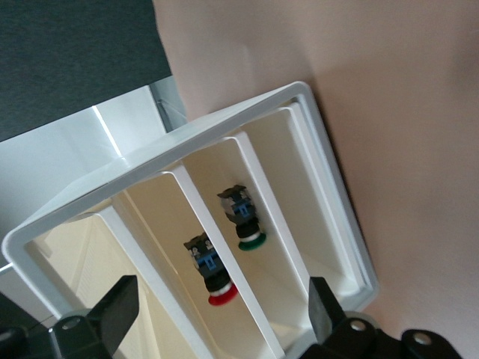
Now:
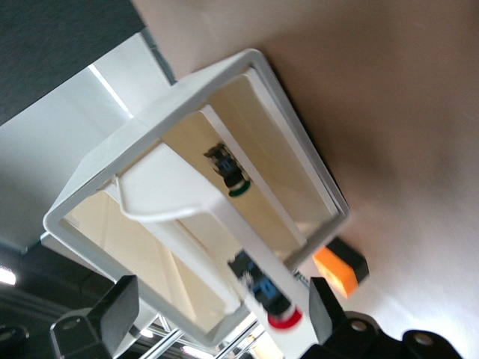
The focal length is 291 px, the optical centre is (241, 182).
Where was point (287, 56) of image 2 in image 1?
[342, 93]
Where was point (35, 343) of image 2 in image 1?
on the gripper
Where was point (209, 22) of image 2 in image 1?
[247, 57]
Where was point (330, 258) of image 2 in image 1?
hidden
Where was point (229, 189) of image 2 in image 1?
[240, 239]
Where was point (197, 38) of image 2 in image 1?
[227, 76]
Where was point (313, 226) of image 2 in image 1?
hidden
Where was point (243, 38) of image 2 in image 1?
[287, 74]
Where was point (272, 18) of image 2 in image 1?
[333, 49]
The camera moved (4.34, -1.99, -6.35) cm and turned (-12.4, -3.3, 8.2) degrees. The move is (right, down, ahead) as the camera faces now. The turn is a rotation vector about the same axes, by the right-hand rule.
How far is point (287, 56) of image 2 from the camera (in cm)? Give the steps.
In image 1: (342, 93)
Lens distortion: small
Without the rotation = (342, 93) rotated by (12.4, 3.3, -8.2) degrees = (352, -2)
Parallax in x = 352 − 287 = 65 px
Pixels from centre = 352 − 241 = 111 px
Depth = (focal length × move right − pixels from centre × move ahead) / parallax = (291 × 4.34 − 111 × (-6.35)) / 65 = (1262.94 − (-704.85)) / 65 = 1967.79 / 65 = 30.3 cm
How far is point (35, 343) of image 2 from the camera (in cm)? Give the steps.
In image 1: it moves with the camera, so can't triangulate
Depth ≈ 10.0 cm
